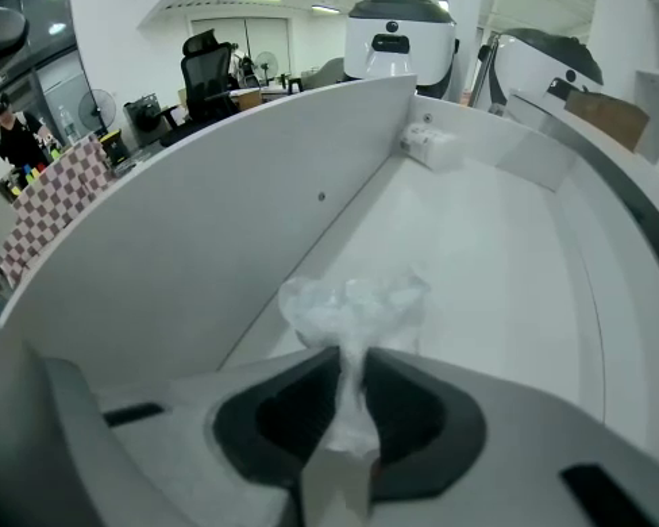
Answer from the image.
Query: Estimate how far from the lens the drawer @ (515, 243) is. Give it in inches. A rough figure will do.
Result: About 6 in from the camera.
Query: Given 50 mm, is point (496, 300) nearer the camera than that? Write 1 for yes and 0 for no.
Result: 0
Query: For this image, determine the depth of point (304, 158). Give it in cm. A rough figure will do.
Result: Close to 12 cm.
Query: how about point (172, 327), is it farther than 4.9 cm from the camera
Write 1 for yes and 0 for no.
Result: 1
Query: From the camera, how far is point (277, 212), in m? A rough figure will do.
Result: Point (277, 212) sits about 0.12 m away.
